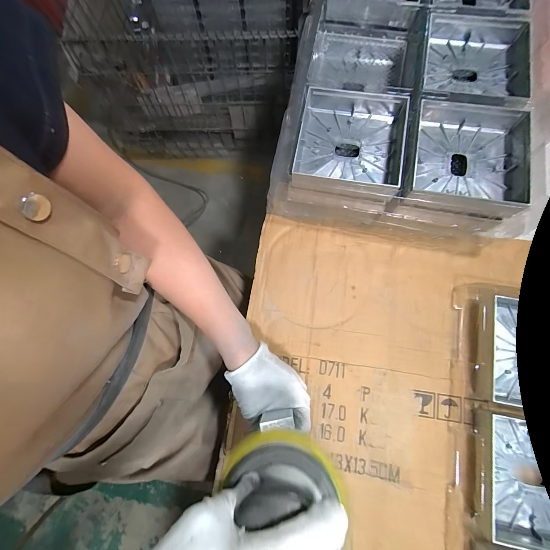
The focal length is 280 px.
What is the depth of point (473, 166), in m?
0.341
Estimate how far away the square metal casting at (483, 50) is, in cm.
41.1
